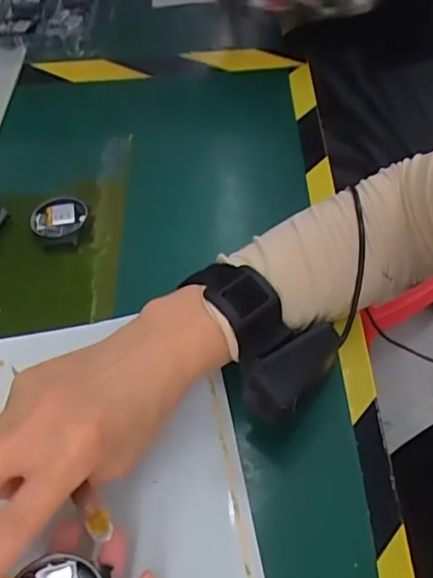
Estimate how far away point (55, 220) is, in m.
0.424
